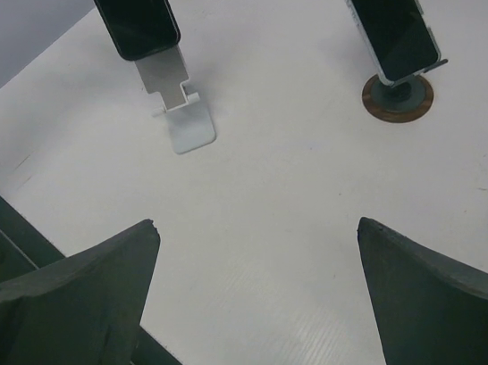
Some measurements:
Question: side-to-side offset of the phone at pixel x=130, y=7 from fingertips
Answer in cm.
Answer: Around 14.3 centimetres to the left.

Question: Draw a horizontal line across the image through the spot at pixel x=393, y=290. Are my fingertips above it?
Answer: Yes.

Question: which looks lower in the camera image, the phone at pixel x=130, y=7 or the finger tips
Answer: In the camera image, the finger tips appear lower than the phone at pixel x=130, y=7.

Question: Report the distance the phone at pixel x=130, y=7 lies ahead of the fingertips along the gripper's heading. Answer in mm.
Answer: About 315 millimetres.

